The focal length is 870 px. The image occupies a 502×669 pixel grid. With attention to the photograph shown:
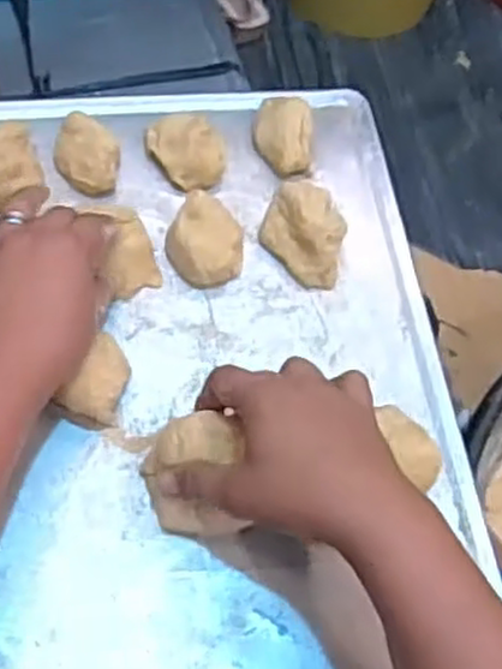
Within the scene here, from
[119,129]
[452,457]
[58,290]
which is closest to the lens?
[58,290]

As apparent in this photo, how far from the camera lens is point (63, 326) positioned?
458 millimetres

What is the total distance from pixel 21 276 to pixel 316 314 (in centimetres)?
19.8

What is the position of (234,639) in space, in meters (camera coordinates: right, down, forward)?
(-0.009, 0.165, 0.472)

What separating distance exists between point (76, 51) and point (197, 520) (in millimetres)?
693

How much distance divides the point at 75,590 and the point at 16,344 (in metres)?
0.140

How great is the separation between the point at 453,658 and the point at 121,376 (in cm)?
23.6

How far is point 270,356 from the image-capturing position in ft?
1.801

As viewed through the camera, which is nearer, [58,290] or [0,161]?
[58,290]

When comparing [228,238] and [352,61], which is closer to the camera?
[228,238]

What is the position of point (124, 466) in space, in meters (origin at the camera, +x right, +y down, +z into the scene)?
(-0.074, 0.077, 0.506)

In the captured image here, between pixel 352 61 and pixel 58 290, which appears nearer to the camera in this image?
pixel 58 290

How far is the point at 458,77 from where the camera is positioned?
4.263 feet

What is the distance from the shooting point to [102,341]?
0.525 metres

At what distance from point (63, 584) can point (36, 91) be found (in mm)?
655

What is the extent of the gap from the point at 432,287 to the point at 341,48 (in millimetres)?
413

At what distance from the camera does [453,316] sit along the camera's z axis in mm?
1121

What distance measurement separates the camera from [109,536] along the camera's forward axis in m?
0.487

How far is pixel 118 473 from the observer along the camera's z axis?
1.651 feet

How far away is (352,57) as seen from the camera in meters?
1.292

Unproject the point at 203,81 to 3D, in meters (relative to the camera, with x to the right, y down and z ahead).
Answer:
(-0.055, -0.291, 1.003)

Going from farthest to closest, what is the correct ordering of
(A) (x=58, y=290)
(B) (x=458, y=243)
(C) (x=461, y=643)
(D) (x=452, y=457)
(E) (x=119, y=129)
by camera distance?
(B) (x=458, y=243), (E) (x=119, y=129), (D) (x=452, y=457), (A) (x=58, y=290), (C) (x=461, y=643)

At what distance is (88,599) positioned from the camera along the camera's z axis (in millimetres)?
470
